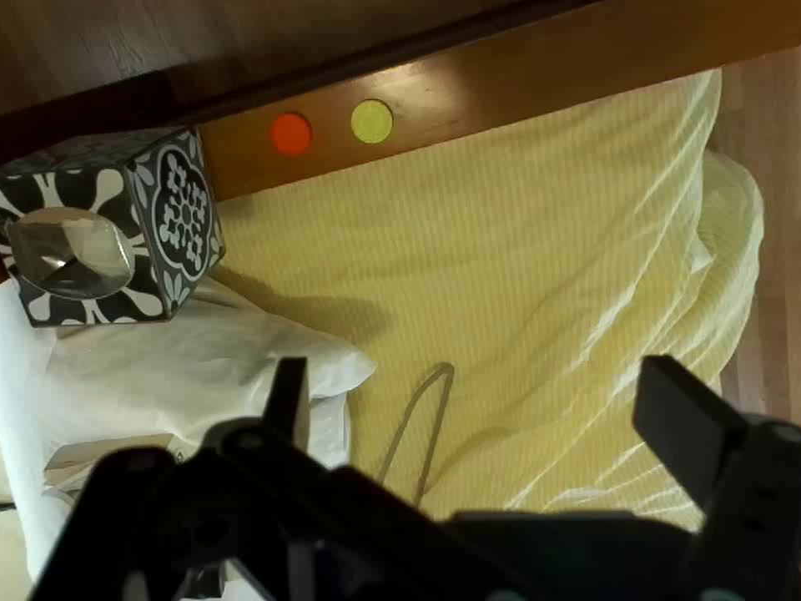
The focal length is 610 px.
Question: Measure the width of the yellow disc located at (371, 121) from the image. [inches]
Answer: ~1.4 inches

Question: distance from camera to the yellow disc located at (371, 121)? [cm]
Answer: ~50.6 centimetres

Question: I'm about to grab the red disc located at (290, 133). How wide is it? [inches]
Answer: ~1.4 inches

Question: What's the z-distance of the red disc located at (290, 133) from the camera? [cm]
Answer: ~52.0 centimetres

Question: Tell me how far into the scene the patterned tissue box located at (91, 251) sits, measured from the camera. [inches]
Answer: ~18.4 inches

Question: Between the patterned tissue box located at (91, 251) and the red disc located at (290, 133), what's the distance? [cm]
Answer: ~18.8 centimetres

